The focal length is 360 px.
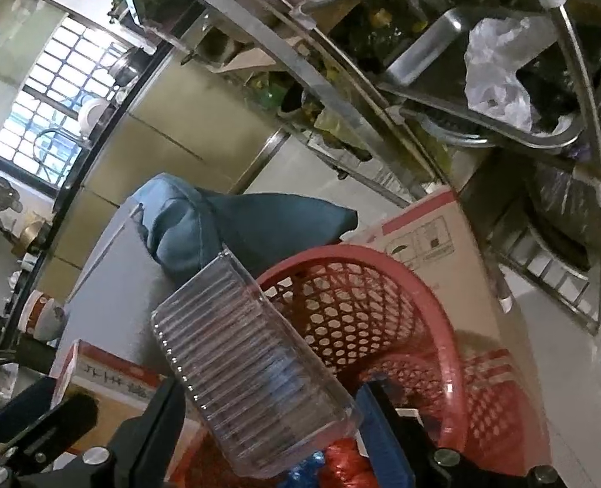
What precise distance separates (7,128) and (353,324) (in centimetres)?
259.1

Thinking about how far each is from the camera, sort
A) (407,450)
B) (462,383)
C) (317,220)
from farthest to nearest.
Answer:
1. (317,220)
2. (462,383)
3. (407,450)

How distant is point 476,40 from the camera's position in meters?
0.34

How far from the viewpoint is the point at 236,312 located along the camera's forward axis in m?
0.13

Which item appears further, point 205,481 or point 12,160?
point 12,160

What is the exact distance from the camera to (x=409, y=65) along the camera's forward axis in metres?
0.44

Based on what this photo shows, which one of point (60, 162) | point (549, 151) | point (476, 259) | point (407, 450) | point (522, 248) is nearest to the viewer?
point (407, 450)

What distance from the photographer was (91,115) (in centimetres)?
148.1

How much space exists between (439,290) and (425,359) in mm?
69

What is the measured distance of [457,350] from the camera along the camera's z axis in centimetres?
15.4

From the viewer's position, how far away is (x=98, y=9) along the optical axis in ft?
5.03

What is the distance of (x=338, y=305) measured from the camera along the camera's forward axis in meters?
0.29

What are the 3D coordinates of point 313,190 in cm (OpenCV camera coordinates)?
(5.2, -20.5, 137.7)

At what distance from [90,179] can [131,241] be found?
1330 mm

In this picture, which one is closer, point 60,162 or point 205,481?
point 205,481

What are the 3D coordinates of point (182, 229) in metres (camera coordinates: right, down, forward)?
(-0.134, -0.018, 0.401)

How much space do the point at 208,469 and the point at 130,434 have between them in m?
0.22

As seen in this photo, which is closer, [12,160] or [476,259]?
[476,259]

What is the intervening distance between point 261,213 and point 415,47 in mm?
329

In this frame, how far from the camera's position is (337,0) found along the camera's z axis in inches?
11.40

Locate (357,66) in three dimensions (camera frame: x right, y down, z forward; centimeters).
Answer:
(7.7, -23.1, 42.7)

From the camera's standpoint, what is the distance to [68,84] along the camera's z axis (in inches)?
72.88

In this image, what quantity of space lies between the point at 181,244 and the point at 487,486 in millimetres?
371
